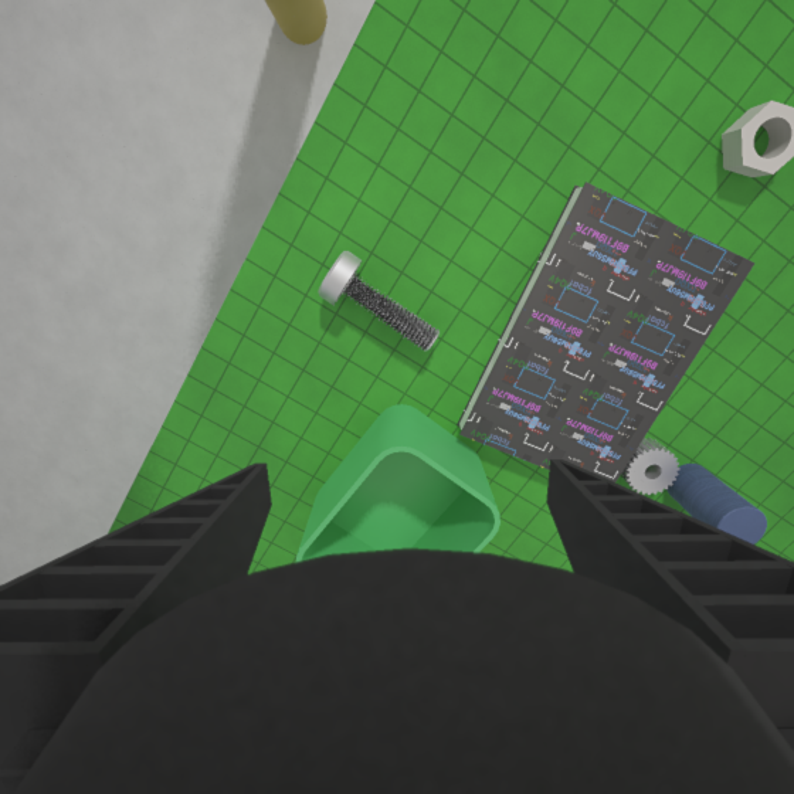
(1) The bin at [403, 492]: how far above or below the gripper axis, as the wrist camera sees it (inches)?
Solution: Offset is 6.0 inches down.
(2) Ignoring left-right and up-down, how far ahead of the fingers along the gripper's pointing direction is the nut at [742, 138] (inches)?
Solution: The nut at [742, 138] is 9.3 inches ahead.
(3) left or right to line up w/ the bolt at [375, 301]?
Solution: I'd say left.
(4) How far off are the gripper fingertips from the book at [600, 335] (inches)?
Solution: Estimated at 10.8 inches.
